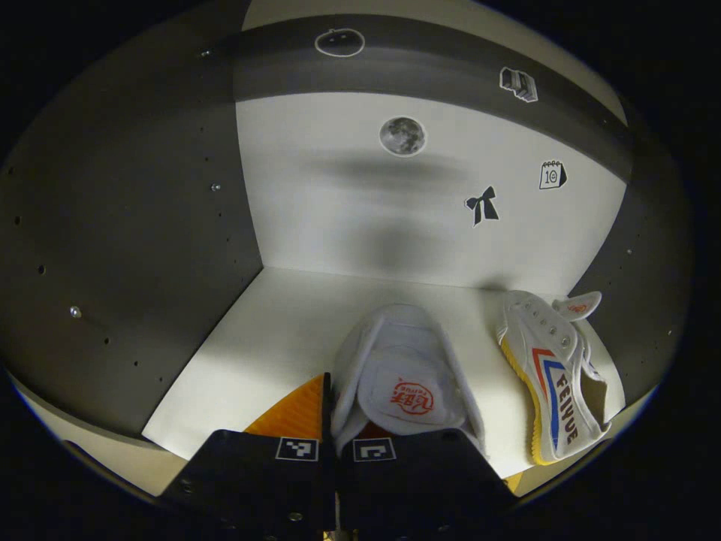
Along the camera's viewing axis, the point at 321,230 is 28 centimeters out.
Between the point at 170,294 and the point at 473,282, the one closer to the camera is the point at 170,294.
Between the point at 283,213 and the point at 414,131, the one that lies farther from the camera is the point at 283,213.
